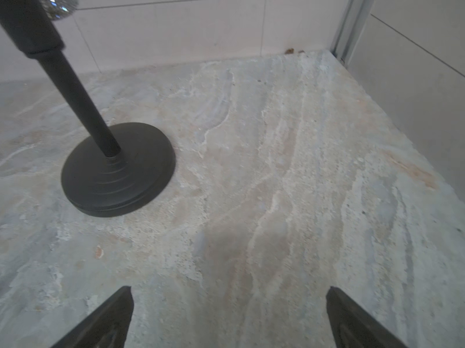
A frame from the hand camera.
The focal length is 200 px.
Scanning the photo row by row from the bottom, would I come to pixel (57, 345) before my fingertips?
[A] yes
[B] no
[A] yes
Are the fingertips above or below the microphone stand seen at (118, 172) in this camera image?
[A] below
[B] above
[A] below
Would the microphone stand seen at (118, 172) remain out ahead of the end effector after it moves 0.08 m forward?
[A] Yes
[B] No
[A] Yes
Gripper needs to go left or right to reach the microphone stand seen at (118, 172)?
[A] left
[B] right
[A] left
